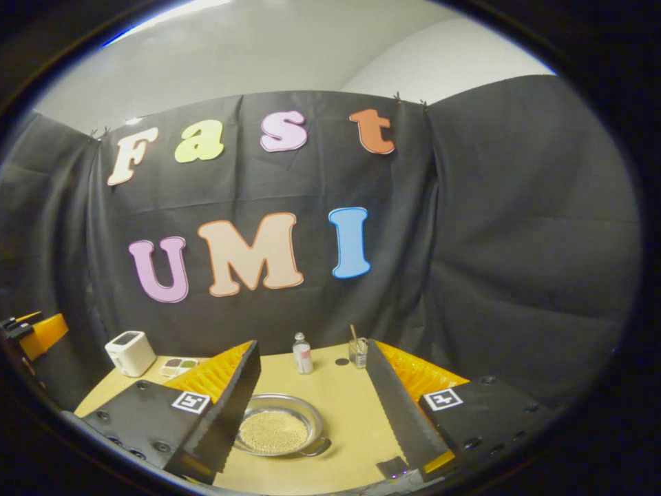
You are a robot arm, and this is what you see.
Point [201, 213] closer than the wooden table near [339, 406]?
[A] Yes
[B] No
B
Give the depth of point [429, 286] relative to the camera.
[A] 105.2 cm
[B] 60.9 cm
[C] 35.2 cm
A
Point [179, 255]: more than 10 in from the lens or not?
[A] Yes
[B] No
A
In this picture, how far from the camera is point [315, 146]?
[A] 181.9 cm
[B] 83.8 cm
B
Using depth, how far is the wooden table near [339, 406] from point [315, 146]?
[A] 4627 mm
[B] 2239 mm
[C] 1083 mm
C
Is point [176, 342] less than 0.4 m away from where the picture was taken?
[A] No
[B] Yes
A
